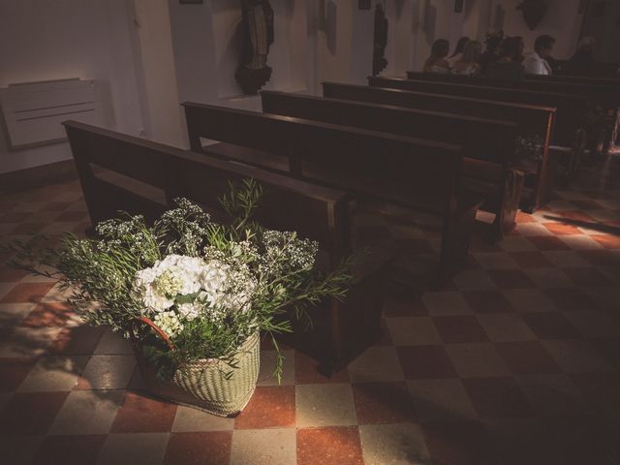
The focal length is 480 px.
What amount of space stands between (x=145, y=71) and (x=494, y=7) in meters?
10.2

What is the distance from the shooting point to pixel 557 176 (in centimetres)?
541

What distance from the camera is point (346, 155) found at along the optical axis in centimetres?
366

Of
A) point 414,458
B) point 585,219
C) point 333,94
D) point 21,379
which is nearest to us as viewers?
point 414,458

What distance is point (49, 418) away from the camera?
227 centimetres

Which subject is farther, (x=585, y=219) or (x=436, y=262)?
(x=585, y=219)

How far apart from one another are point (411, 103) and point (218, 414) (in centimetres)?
404

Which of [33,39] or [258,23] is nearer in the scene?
[33,39]

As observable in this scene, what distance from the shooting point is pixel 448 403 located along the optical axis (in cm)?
232

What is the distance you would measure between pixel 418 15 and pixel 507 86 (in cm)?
546

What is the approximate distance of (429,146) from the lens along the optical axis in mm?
3072

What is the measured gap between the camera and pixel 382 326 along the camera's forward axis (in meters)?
2.89

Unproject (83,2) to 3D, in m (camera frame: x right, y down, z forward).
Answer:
(-2.54, -2.58, 5.43)

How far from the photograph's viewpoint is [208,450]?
2.08m

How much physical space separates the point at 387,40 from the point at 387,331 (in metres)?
8.55

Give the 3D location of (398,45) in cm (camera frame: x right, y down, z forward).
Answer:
(196, -415, 1073)

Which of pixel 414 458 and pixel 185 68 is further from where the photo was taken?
pixel 185 68

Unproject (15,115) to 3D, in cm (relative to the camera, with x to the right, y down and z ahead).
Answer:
(-312, -124, 514)

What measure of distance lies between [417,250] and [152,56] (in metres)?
4.21

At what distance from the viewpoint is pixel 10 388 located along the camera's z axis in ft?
8.05

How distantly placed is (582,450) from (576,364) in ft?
2.02

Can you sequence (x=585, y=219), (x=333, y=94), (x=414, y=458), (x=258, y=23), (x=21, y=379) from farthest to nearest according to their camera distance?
(x=258, y=23)
(x=333, y=94)
(x=585, y=219)
(x=21, y=379)
(x=414, y=458)

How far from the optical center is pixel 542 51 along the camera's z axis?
6.88 metres
